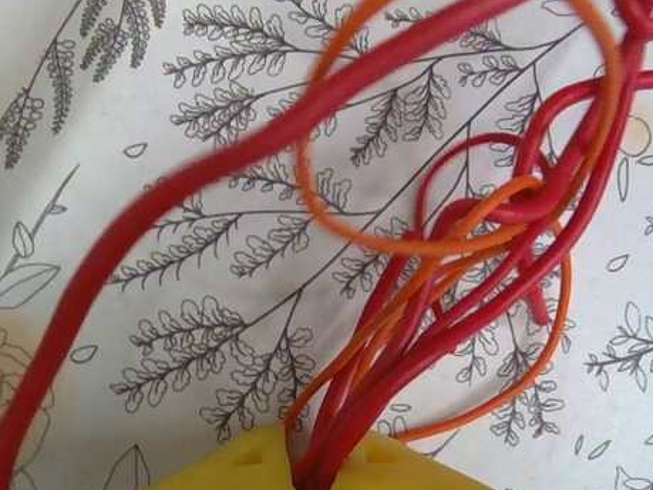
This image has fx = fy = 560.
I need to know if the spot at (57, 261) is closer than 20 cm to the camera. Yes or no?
yes
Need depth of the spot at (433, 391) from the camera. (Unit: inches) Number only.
4.1
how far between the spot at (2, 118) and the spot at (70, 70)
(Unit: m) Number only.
0.015
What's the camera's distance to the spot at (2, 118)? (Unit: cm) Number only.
9.7
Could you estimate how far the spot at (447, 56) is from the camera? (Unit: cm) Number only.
11.5
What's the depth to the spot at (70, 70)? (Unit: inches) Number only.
4.0
